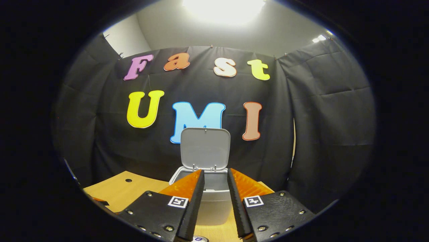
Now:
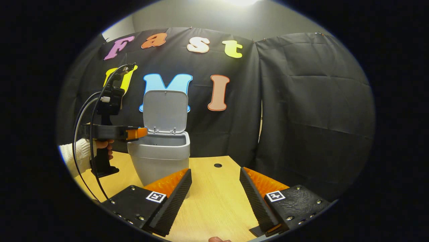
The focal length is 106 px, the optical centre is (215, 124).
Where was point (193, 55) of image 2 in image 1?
[221, 80]
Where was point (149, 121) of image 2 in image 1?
[188, 159]
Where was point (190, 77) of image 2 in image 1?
[223, 106]
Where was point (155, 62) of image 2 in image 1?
[182, 88]
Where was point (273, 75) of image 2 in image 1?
[303, 96]
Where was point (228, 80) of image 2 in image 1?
[260, 106]
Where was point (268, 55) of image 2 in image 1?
[294, 73]
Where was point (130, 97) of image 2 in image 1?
[160, 127]
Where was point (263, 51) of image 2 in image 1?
[289, 69]
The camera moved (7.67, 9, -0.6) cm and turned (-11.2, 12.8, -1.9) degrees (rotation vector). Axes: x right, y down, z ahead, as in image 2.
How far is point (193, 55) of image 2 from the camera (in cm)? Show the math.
Same point in image 1: (221, 80)
Lens distortion: too large to triangulate
Depth by eye ~ 62.1 cm
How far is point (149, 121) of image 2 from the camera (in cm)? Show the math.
Same point in image 1: (188, 159)
Lens distortion: too large to triangulate
Depth by eye ~ 38.9 cm
